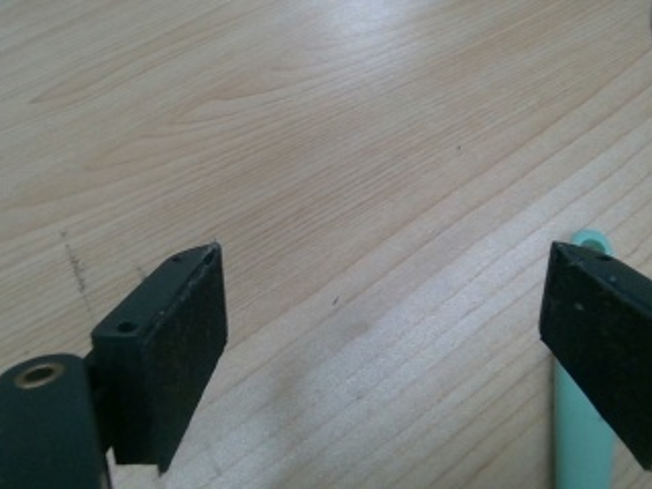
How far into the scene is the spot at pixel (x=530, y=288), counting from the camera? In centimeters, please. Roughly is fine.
15

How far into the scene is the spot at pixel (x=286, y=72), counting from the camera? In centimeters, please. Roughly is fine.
20

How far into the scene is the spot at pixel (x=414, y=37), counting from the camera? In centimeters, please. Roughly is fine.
21

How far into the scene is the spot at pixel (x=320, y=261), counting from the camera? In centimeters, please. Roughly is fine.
16

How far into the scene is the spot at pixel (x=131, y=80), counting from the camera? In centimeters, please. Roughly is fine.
21

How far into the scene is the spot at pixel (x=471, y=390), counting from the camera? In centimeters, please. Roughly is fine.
13

